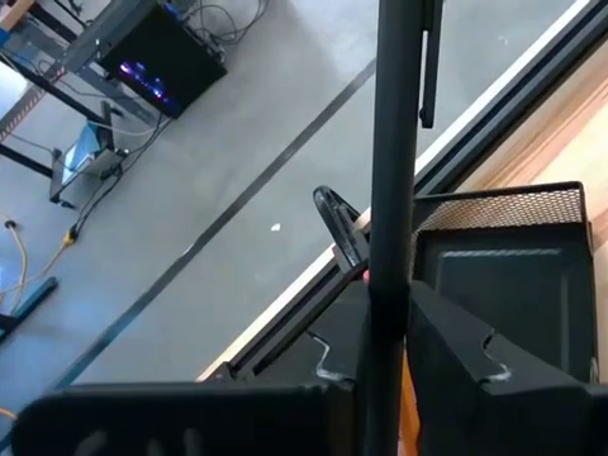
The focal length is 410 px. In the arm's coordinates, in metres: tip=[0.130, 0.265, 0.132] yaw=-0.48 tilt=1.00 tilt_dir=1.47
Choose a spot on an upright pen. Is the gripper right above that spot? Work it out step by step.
Upright pen: at (397, 152)
Spot straight below the gripper: (396, 302)
Offset right in the image ~ 0.017 m
Offset up in the image ~ 0.022 m
Image right, in the arm's axes = (cos(yaw), sin(yaw)) = (cos(-0.48), sin(-0.48)) = (0.887, -0.462)
Image up, in the arm's axes = (-sin(yaw), cos(yaw)) = (0.462, 0.887)
Move = offset right * image right + offset up * image up = 0.017 * (0.887, -0.462) + 0.022 * (0.462, 0.887) = (0.025, 0.012) m
Target = tip + move = (0.130, 0.265) + (0.025, 0.012) = (0.155, 0.277) m
Distance to move = sqrt(0.025**2 + 0.012**2) = 0.028 m
Lined up (within 0.02 m)? 0.028 >= 0.02, so no
